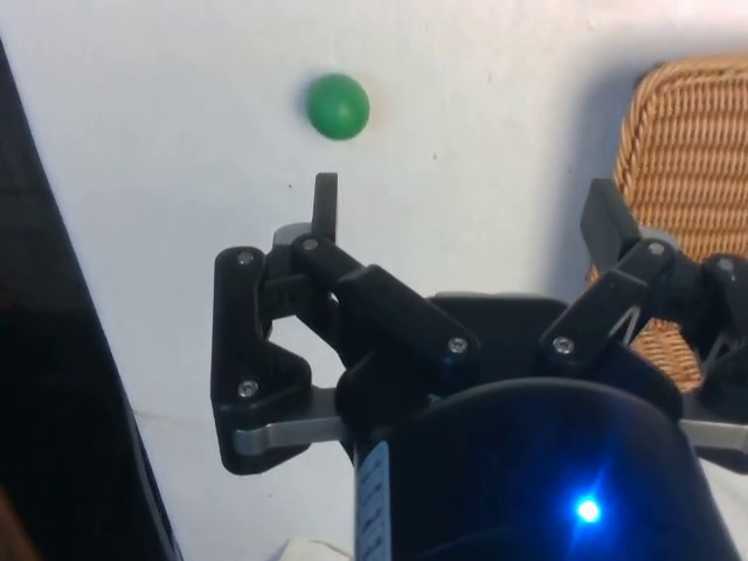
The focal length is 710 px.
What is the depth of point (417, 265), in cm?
60.2
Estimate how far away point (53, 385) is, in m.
1.590
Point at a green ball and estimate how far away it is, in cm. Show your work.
Position in the image: (339, 99)
Edges: (338, 74), (338, 139)
Size in the image = 139 − 74 = 65 px
Physical size ≈ 4.2 cm
Distance from the camera = focal length × physical size / size in the image = 710 × 4.2 / 65 = 45.9 cm
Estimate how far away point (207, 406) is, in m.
0.709
